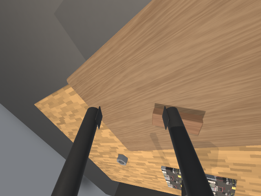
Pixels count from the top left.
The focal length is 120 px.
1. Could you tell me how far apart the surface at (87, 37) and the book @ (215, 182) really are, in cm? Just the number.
131.7
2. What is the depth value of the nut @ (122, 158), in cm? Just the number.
44.1
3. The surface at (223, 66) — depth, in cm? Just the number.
17.1
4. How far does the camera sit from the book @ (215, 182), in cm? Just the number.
32.8
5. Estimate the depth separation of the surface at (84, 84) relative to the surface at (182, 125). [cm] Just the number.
21.0
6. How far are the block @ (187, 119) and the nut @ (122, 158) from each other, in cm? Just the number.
32.1
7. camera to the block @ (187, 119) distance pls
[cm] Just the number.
22.6
